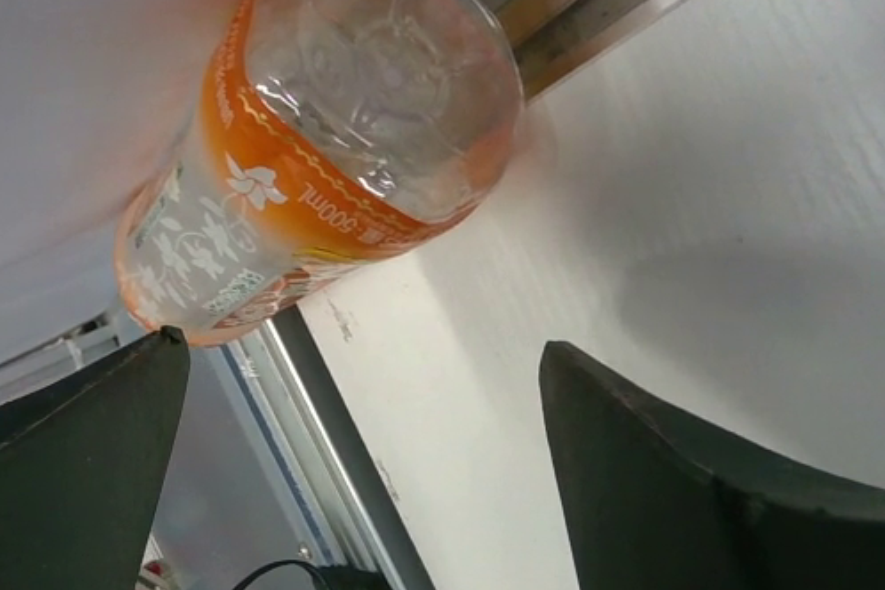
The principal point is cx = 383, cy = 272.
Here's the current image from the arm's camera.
Suppose the fingertips of the gripper sit at the origin. Along the camera axes, x right, y down, z forward, where is the bottle, in millimeters? -> (-1, -42, -20)
Vector, fingertips to the orange label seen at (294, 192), camera axes x right, y down, z forward, millimeters. -> (-13, -33, -11)
